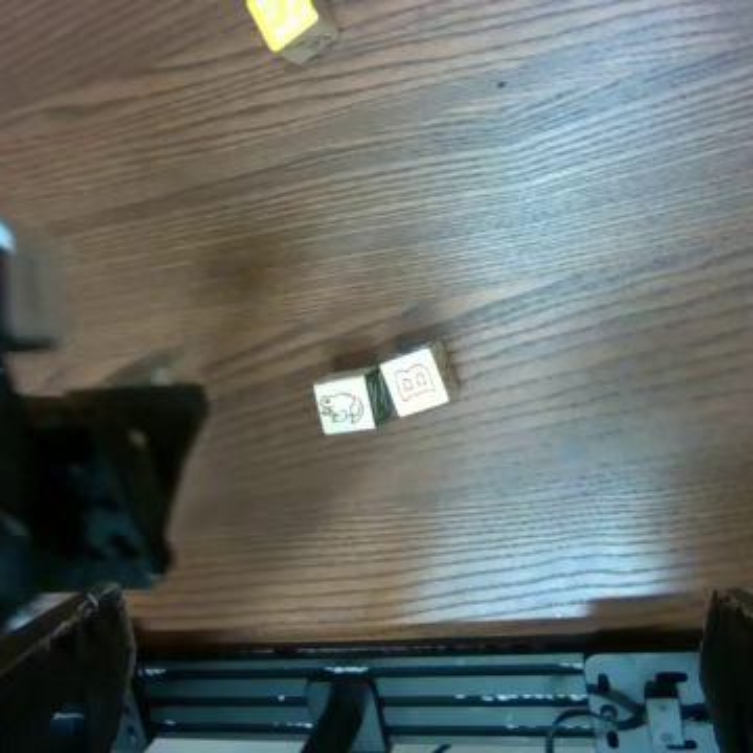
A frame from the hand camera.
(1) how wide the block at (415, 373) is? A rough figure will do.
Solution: For the block at (415, 373), the width is 3 cm.
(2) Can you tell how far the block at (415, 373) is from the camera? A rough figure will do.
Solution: Along the camera's viewing axis, the block at (415, 373) is 36 cm out.
